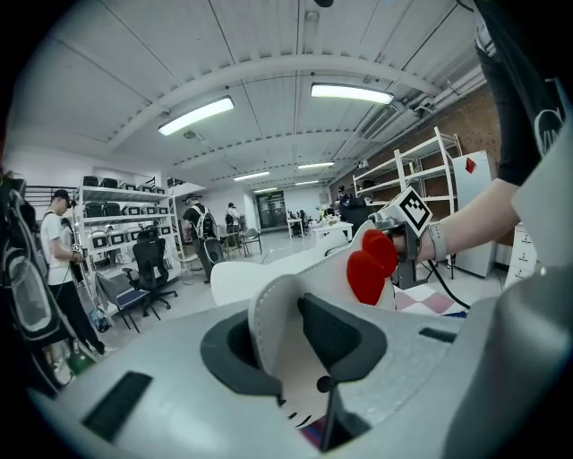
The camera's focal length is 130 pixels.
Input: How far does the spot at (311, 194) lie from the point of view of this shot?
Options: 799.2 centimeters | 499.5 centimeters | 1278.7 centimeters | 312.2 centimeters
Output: 499.5 centimeters
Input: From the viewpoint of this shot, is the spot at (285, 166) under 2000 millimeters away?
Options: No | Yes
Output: No
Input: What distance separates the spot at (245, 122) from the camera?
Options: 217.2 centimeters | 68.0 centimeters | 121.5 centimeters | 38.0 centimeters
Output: 217.2 centimeters
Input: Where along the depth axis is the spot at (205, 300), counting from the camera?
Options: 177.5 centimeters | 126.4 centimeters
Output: 177.5 centimeters
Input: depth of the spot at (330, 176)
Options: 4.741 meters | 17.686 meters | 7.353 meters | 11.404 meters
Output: 4.741 meters
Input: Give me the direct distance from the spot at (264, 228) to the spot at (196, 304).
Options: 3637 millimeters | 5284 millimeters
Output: 3637 millimeters
